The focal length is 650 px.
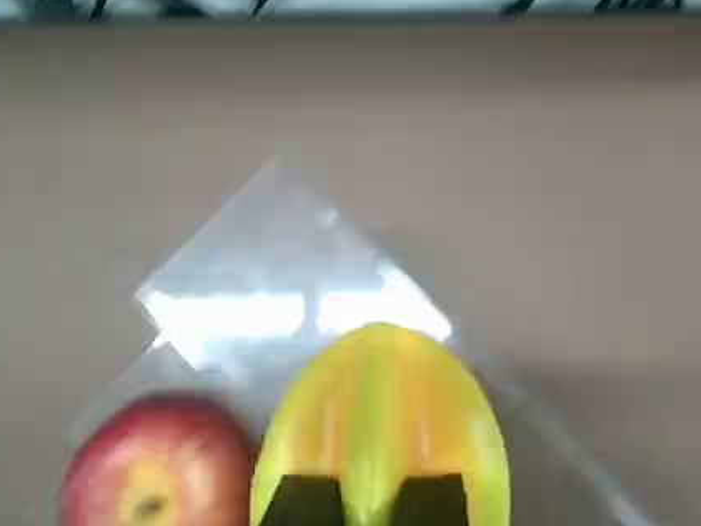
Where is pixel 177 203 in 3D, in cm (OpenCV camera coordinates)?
(-10.3, -3.5, 40.1)

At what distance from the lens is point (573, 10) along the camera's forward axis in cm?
38.2

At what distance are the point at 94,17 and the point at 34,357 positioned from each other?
212 millimetres

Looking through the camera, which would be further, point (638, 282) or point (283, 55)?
point (283, 55)

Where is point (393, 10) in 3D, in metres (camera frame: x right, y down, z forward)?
(0.027, -0.152, 0.398)

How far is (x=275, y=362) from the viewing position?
0.766 feet

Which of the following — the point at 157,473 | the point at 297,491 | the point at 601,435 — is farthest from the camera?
the point at 601,435

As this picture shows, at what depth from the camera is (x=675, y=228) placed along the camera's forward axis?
1.173 ft

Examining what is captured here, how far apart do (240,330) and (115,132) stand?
0.749 feet

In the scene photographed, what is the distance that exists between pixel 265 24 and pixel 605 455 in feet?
1.069

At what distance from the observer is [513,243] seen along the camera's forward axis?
1.213 ft

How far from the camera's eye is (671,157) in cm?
36.3

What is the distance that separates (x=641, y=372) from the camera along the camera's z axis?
13.77 inches

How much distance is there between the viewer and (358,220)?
384 millimetres

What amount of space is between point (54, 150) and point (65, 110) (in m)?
0.026

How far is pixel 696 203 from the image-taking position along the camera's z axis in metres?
0.358

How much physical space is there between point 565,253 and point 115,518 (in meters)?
0.266

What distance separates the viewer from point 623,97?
1.219 ft

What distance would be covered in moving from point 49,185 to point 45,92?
0.059m

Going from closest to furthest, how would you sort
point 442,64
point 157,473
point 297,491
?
1. point 297,491
2. point 157,473
3. point 442,64

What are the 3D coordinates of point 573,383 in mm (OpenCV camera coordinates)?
(128, 69, 354)

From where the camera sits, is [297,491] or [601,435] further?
[601,435]
